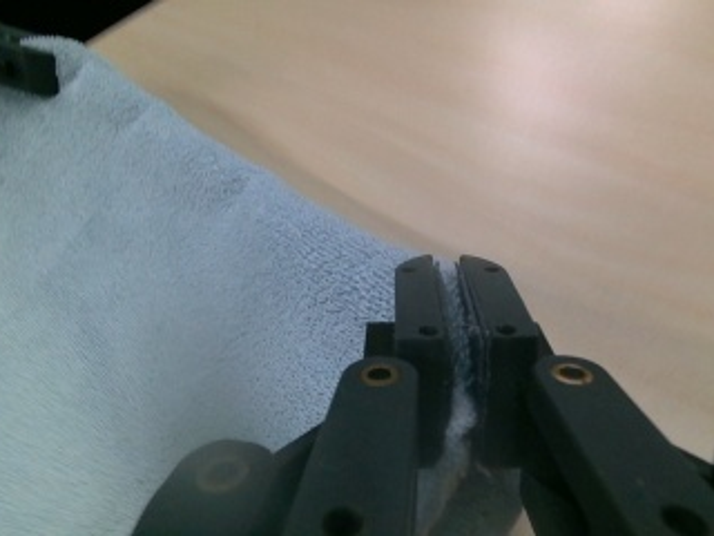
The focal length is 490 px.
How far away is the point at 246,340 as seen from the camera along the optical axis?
0.182 m

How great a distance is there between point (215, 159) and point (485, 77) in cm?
15.3

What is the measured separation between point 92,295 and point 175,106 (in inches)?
7.44

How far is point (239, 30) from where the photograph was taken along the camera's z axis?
40.2 centimetres

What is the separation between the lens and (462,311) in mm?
97

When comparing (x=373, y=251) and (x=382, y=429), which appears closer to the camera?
(x=382, y=429)

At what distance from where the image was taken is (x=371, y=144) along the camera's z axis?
26.4 cm

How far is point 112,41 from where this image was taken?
1.567 feet

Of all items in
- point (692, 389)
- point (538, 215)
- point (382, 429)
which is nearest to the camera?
point (382, 429)

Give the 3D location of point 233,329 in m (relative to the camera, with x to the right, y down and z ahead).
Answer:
(-0.046, 0.023, 0.186)

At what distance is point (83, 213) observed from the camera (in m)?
0.245

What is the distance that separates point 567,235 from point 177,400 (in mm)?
163

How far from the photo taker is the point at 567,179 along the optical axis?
20.6cm

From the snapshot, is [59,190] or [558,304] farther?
[59,190]

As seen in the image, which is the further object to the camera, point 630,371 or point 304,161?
point 304,161

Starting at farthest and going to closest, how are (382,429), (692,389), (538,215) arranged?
1. (538,215)
2. (692,389)
3. (382,429)

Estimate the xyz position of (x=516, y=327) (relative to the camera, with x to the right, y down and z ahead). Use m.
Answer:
(0.027, 0.010, 0.080)

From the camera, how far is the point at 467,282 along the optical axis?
9.9 centimetres

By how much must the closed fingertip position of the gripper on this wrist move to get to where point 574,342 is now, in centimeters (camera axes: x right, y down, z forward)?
(5.7, 1.8, 5.3)

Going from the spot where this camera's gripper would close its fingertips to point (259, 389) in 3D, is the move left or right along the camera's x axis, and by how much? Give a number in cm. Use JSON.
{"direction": "left", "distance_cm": 5.2}

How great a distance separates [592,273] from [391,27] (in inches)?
9.28

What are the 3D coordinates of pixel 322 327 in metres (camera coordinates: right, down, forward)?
(-0.011, 0.020, 0.166)

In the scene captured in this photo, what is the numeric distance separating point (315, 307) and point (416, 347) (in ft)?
0.310

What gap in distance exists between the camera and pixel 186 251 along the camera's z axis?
21.4 cm

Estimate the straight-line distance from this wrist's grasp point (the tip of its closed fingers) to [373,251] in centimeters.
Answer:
6.0

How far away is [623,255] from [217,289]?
159 millimetres

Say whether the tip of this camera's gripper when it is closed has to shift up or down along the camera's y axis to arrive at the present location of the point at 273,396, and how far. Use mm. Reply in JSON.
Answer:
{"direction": "down", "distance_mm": 35}
